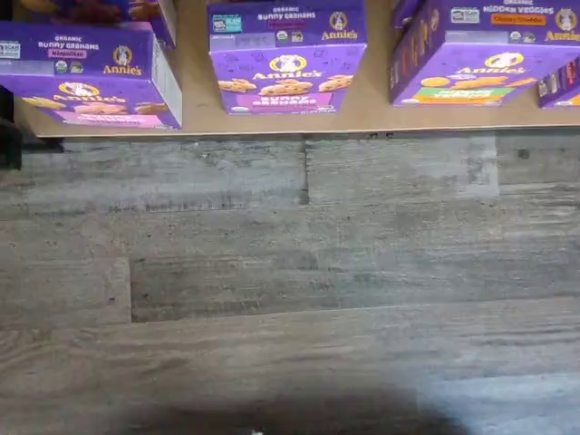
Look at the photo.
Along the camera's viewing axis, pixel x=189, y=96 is 67.0cm out.
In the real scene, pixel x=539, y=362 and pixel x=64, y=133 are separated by 67.4cm, point to point.
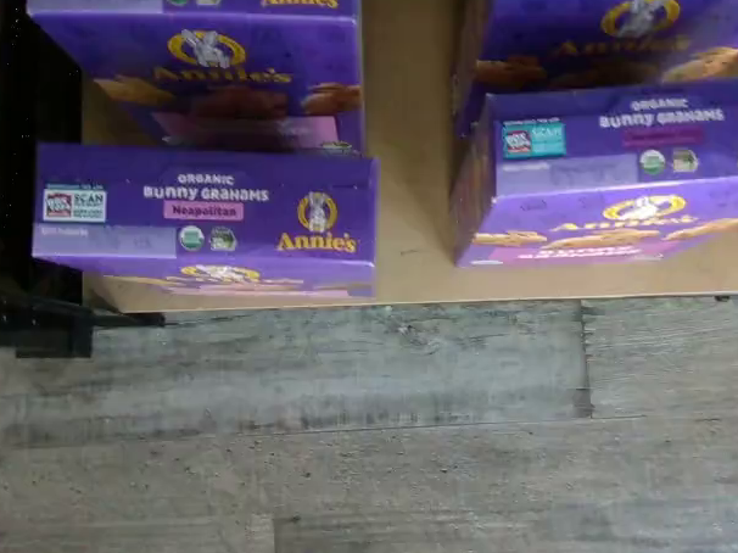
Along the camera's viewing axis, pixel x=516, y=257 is 44.6cm out.
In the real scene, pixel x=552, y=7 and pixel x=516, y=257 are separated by 16.0cm, point to point.
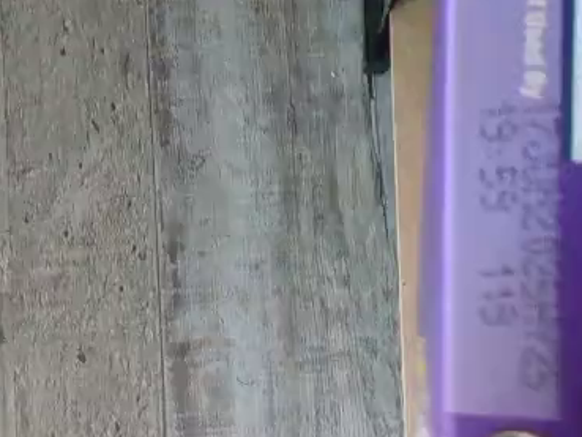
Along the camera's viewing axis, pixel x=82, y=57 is 38.0cm out.
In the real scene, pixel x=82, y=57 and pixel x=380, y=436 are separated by 19.0cm, point to point.
